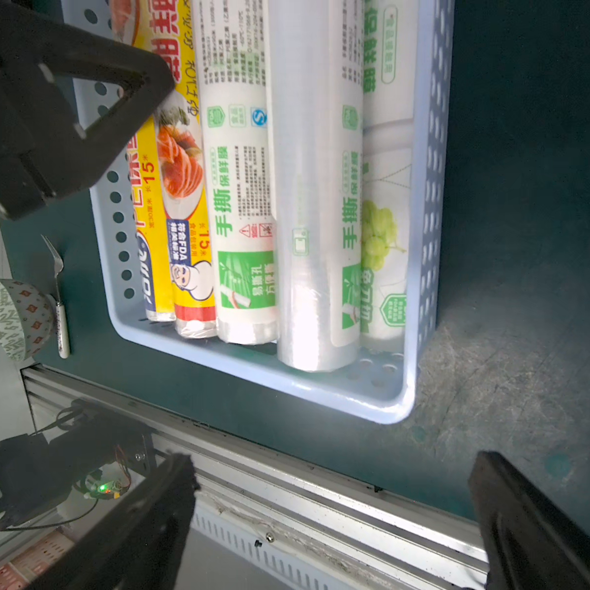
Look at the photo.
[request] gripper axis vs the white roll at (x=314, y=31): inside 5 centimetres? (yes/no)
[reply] no
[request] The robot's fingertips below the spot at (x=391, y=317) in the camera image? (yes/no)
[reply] yes
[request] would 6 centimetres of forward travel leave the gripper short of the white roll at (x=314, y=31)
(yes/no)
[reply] yes
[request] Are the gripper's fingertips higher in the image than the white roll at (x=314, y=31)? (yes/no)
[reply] no
